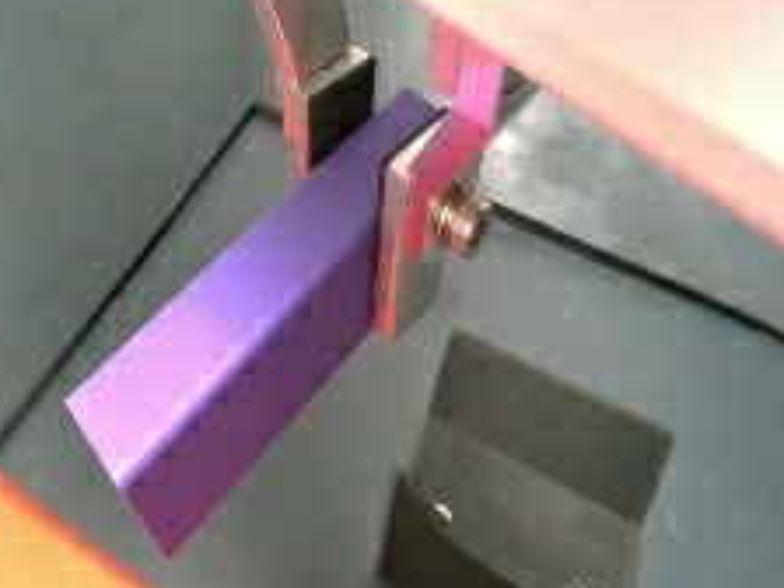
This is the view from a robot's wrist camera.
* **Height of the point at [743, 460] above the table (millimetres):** 0
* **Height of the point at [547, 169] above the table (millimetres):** 29
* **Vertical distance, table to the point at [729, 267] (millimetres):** 20
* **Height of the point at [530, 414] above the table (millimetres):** 23
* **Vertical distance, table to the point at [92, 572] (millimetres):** 50
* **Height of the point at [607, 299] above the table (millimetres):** 0
